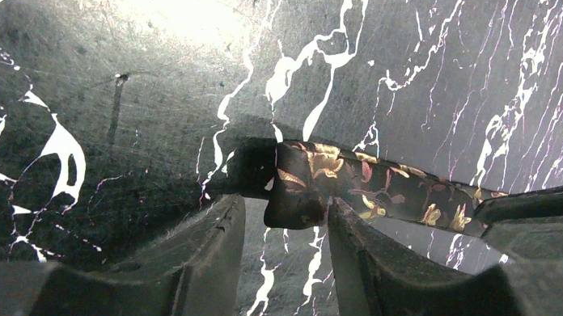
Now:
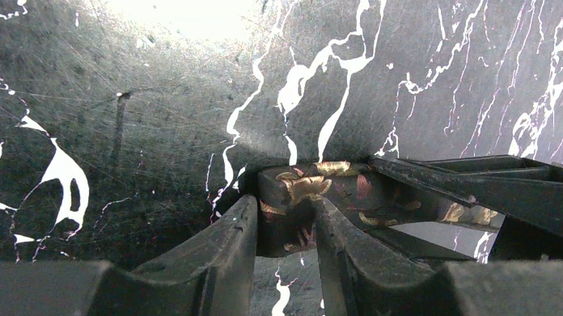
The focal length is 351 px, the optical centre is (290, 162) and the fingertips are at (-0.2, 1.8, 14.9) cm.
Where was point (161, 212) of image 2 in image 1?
[153, 191]
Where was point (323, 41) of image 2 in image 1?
[309, 36]
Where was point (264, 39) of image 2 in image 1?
[254, 31]
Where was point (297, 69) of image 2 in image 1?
[284, 61]
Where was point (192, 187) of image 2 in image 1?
[183, 169]
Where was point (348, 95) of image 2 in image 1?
[331, 89]
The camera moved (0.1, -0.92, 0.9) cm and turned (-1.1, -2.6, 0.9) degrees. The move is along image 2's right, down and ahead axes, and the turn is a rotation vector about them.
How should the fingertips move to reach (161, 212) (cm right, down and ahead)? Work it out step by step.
Match in image 1: (153, 191)
Lens distortion: small
Corrected for the turn = (153, 191) rotated by (1.1, 2.6, -0.9) degrees = (172, 186)
Disparity in y = 186 - 212 = -26 px
Pixels from centre = 186 - 162 = 24 px
Depth = (focal length * move down - pixels from centre * move ahead) / disparity = (351 * (-0.92) - 24 * 0.9) / (-26) = (-322.92 - 21.6) / (-26) = -344.52 / (-26) = 13.3 cm
Right of the camera = (x - centre x) * depth / focal length = (161 - 290) * 13.3 / 351 = -4.9 cm
Down from the camera = (y - centre y) * depth / focal length = (212 - 162) * 13.3 / 351 = 1.9 cm
Offset = (right, down, depth) - fingertips = (-4.9, 1.9, 13.3) - (-0.2, 1.8, 14.9) = (-4.7, 0.1, -1.6) cm
Would closing now pinch that exact spot? maybe
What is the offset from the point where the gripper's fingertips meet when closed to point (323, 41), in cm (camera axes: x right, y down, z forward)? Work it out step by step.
Match in image 1: (309, 36)
Lens distortion: small
Corrected for the turn = (309, 36) rotated by (1.1, 2.6, -0.9) degrees = (323, 27)
Disparity in y = 27 - 41 = -14 px
Pixels from centre = 27 - 162 = -135 px
Depth = (focal length * move down - pixels from centre * move ahead) / disparity = (351 * (-0.92) - (-135) * 0.9) / (-14) = (-322.92 - (-121.5)) / (-14) = -201.42 / (-14) = 14.4 cm
Right of the camera = (x - centre x) * depth / focal length = (323 - 290) * 14.4 / 351 = 1.4 cm
Down from the camera = (y - centre y) * depth / focal length = (41 - 162) * 14.4 / 351 = -5.0 cm
Offset = (right, down, depth) - fingertips = (1.4, -5.0, 14.4) - (-0.2, 1.8, 14.9) = (1.6, -6.8, -0.5) cm
Would closing now pinch that exact spot? no
